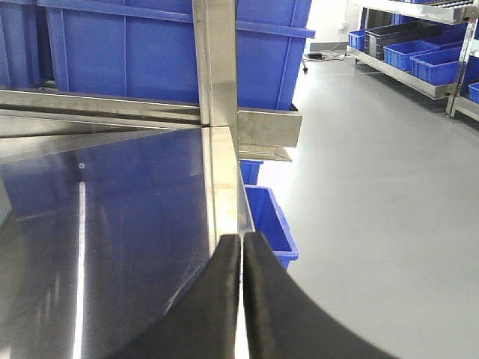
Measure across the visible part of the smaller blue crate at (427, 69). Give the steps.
Actual span ≈ 38.6 cm
Opposite edges: (411, 72), (459, 64)
Span in pixels = √((459 - 411)² + (72 - 64)²) = 49 px
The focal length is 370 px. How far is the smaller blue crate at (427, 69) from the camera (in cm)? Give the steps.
Distance = focal length · actual span / span in pixels = 370 · 38.6 / 49 = 291.5 cm
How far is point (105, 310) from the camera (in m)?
0.283
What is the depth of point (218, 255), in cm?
9.9
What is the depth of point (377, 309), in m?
1.264
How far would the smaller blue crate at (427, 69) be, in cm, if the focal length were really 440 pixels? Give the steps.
Distance = focal length · actual span / span in pixels = 440 · 38.6 / 49 = 346.6 cm
